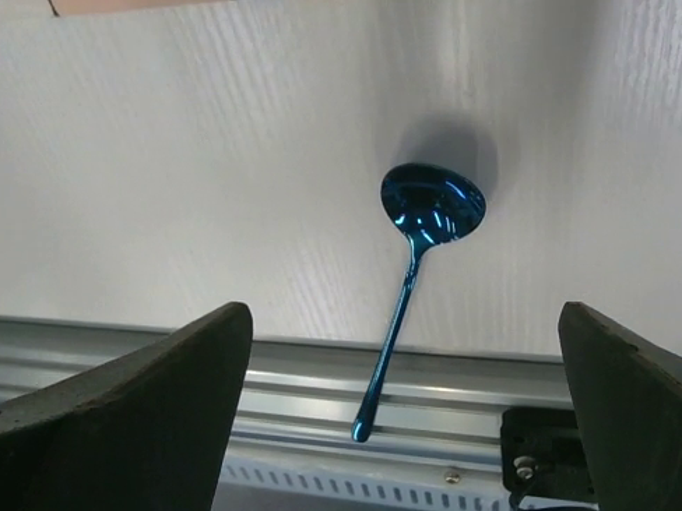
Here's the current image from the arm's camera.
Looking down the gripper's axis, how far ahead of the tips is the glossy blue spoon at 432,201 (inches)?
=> 2.0 in
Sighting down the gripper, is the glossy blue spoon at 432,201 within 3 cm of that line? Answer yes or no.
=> Yes
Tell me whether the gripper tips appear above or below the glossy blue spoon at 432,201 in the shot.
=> Below
